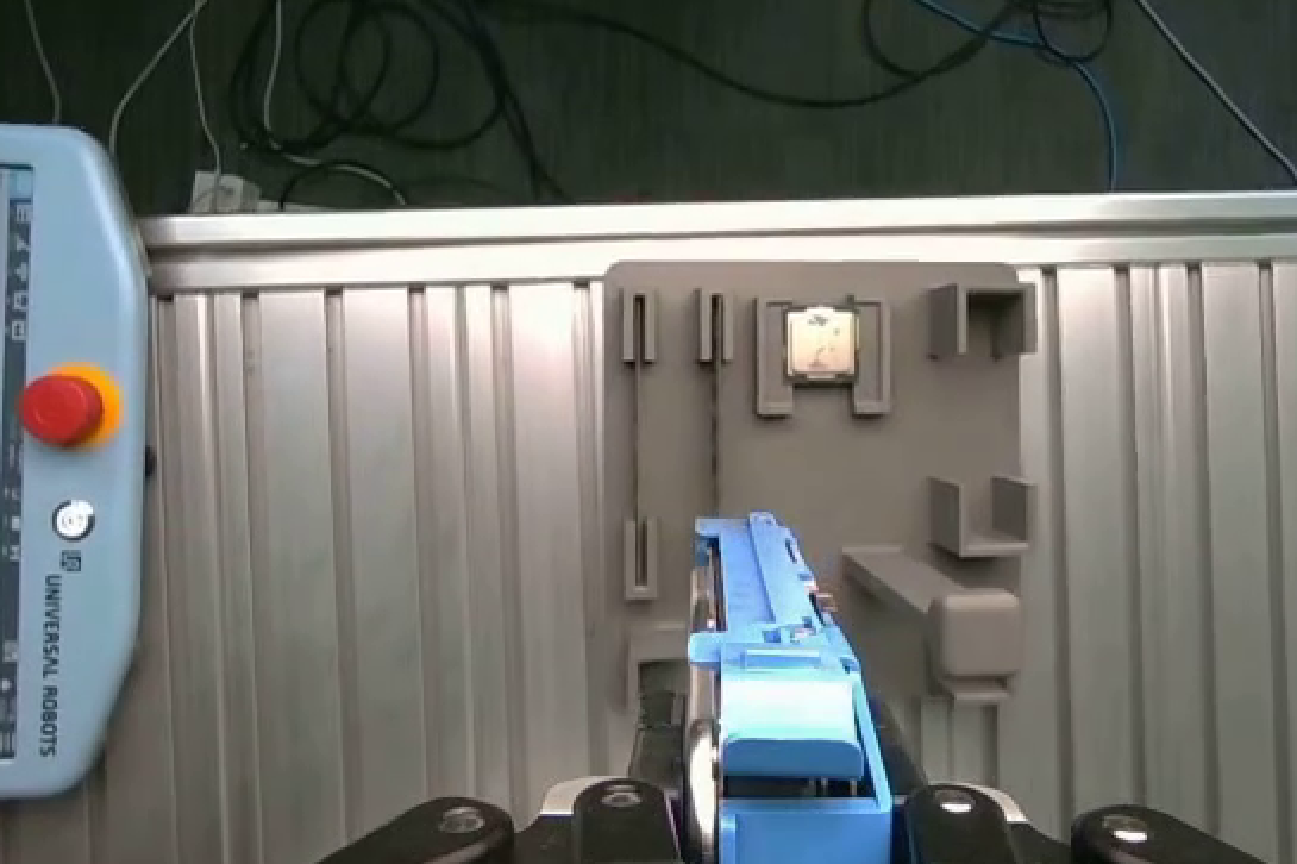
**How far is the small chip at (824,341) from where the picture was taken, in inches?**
17.9 inches.

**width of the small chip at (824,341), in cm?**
3.4 centimetres.

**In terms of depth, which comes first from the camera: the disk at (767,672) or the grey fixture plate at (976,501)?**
The disk.

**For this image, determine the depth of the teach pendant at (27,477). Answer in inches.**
16.2 inches.

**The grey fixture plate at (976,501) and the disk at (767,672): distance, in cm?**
37.2 centimetres.

